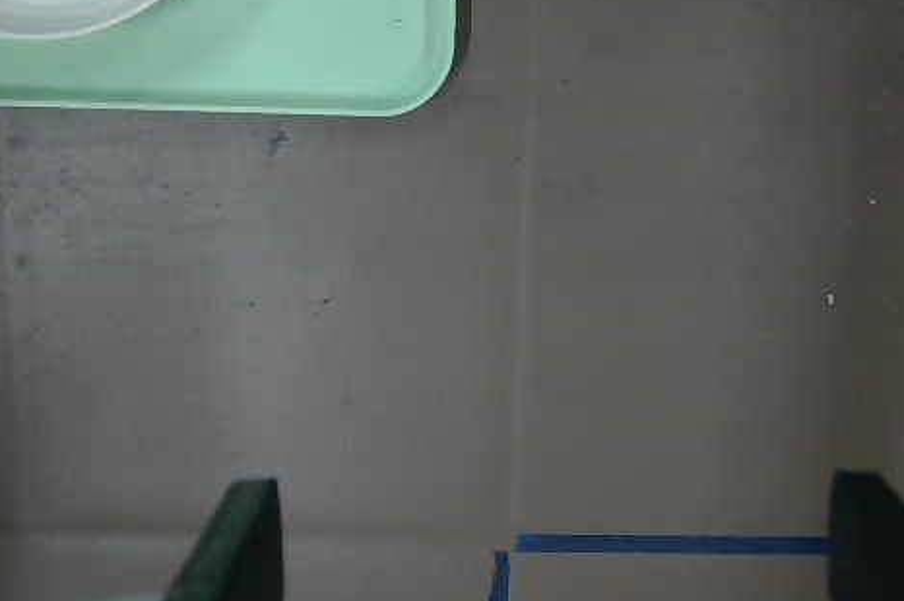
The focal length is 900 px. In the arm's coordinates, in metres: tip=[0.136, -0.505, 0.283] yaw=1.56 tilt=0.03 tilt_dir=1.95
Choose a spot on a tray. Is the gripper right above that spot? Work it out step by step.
Tray: pixel (317, 8)
Going straight down, the gripper lands at: (496, 239)
Error right in the image ≈ -0.082 m
Error up in the image ≈ 0.113 m
Image right, in the arm's axes = (cos(yaw), sin(yaw)) = (cos(1.56), sin(1.56)) = (0.011, 1.000)
Image up, in the arm's axes = (-sin(yaw), cos(yaw)) = (-1.000, 0.011)
Move = error right × image right + error up × image up = -0.082 × (0.011, 1.000) + 0.113 × (-1.000, 0.011) = (-0.114, -0.081) m
Target = tip + move = (0.136, -0.505) + (-0.114, -0.081) = (0.022, -0.586) m
Distance to move = √((-0.114)² + (-0.081)²) = 0.140 m
Lined up (within 0.02 m)? 0.140 ≥ 0.02, so no
